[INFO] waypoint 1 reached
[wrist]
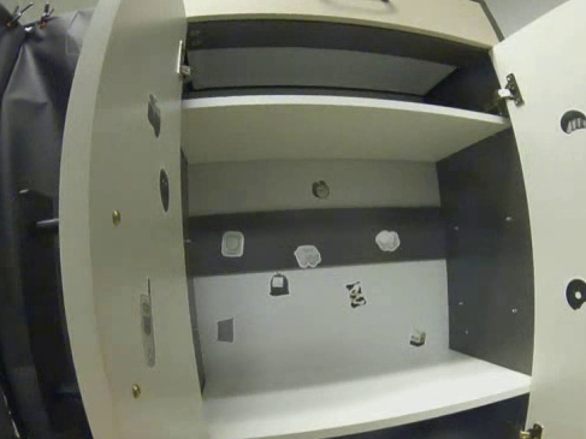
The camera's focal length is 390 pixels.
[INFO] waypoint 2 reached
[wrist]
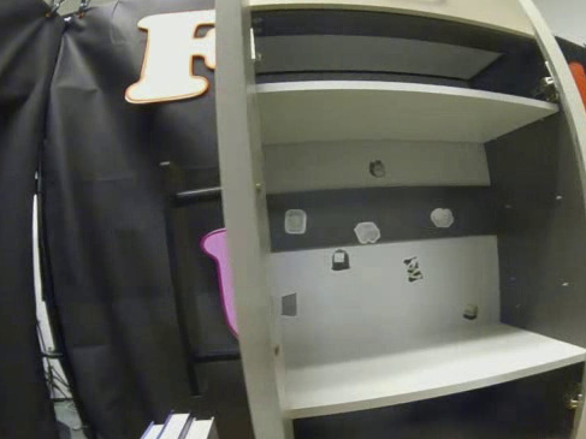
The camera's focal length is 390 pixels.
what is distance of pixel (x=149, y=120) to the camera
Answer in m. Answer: around 0.792 m
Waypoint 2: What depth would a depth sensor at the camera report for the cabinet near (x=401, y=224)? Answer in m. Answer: around 0.739 m
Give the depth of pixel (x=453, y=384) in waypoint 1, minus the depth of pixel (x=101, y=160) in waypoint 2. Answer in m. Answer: -0.275 m
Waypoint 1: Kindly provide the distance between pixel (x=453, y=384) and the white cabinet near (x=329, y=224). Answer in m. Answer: around 0.391 m
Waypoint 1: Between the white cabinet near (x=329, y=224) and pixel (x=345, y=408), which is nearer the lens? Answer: pixel (x=345, y=408)
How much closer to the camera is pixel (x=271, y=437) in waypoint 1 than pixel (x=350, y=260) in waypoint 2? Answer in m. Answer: 0.349 m
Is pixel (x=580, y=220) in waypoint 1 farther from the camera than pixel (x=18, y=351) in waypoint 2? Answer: nope
